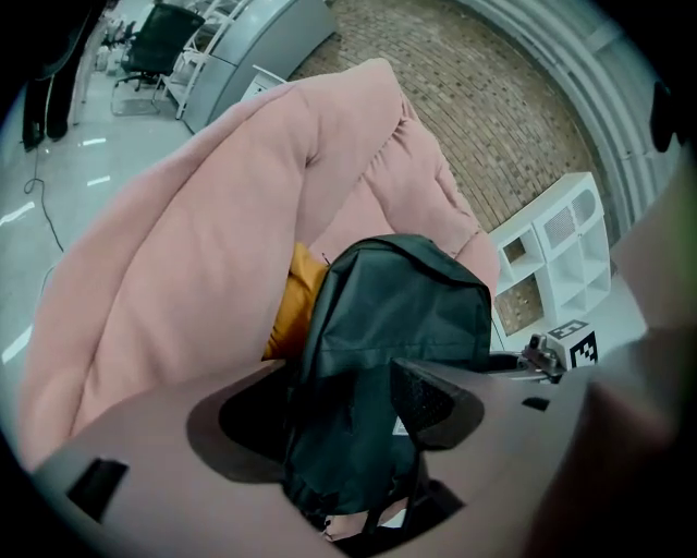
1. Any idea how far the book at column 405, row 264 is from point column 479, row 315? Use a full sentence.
This photo doesn't show any book.
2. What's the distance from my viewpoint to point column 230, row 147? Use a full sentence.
From the lens, point column 230, row 147 is about 8.2 cm away.
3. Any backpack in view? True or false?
true
